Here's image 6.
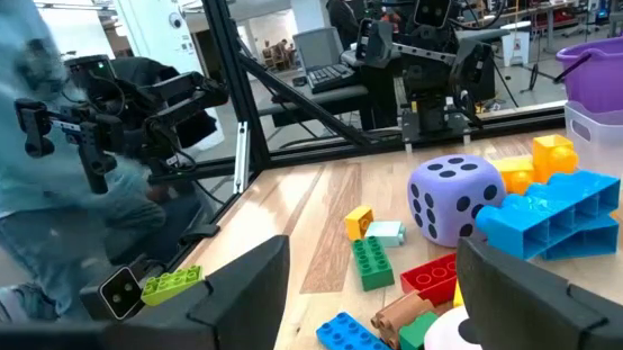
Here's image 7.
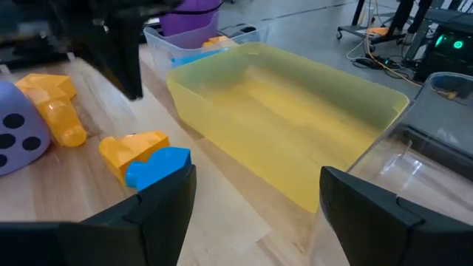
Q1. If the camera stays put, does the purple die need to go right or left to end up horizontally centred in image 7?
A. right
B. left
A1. A. right

